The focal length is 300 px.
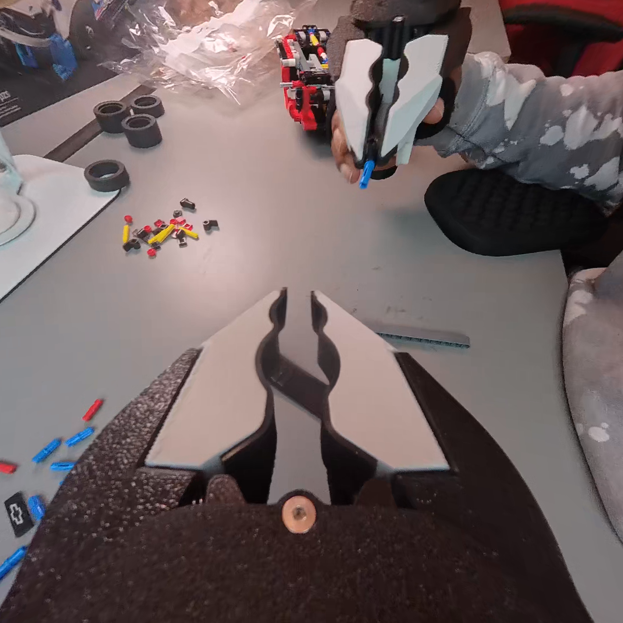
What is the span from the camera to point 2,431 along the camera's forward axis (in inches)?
7.49

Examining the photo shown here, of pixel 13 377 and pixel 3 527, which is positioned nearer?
pixel 3 527

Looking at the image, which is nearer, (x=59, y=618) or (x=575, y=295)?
(x=59, y=618)

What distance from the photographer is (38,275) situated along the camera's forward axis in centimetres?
26.5

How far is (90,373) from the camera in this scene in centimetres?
21.7

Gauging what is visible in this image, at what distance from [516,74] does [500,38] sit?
0.434 metres

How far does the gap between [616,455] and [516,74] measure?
0.329 m

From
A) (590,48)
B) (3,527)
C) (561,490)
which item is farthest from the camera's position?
(590,48)

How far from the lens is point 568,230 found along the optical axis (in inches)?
12.32

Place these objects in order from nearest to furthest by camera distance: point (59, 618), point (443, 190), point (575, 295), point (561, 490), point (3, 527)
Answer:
point (59, 618)
point (3, 527)
point (561, 490)
point (575, 295)
point (443, 190)

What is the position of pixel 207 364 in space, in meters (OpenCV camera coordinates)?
(-0.032, 0.017, 0.089)

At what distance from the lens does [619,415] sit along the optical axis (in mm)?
195

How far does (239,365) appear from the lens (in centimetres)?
8.8

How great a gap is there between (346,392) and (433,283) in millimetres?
236

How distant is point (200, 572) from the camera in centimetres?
4.2

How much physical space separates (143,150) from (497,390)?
47.6cm

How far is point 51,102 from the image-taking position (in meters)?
0.439

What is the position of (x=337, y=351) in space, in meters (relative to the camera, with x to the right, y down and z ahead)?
(0.008, 0.013, 0.096)

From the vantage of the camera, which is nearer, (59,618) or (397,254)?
(59,618)

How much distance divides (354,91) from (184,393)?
0.202m

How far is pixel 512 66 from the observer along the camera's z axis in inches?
11.85

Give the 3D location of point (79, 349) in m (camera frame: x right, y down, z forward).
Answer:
(-0.185, 0.031, 0.228)

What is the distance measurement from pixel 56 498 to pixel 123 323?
21.3 cm
